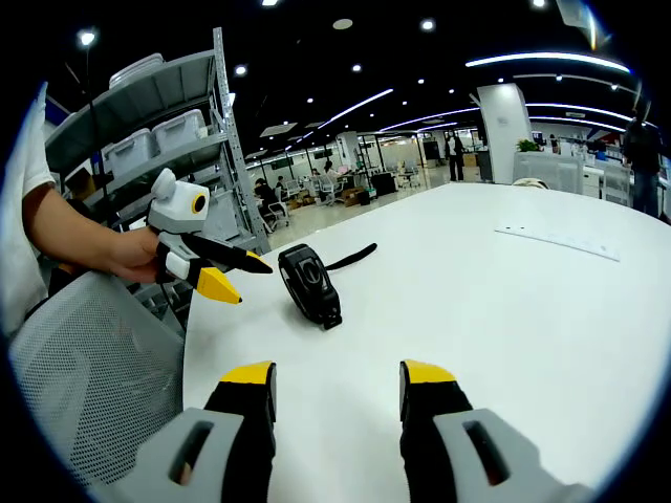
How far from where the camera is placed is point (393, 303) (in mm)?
260

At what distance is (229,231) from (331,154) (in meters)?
5.143

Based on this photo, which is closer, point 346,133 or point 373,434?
point 373,434

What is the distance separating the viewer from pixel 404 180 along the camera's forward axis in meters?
4.954

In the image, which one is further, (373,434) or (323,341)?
(323,341)

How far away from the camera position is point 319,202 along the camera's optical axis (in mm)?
5418

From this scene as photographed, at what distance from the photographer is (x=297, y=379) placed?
18.5 cm

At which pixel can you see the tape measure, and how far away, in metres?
(311, 281), 0.245 metres

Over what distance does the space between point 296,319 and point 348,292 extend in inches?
3.19

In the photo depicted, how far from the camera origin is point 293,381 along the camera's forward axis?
0.184 metres

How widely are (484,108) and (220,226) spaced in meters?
5.544

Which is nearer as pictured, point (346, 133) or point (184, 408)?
point (184, 408)

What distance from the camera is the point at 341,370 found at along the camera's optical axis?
0.612 feet

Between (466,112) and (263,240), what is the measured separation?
6128 millimetres

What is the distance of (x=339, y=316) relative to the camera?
25.0cm

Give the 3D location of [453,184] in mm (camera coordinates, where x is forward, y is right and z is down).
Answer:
(905, 540, -349)

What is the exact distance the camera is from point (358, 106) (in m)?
4.435

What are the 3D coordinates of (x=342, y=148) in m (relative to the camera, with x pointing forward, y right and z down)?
(5.344, 0.089, -2.924)
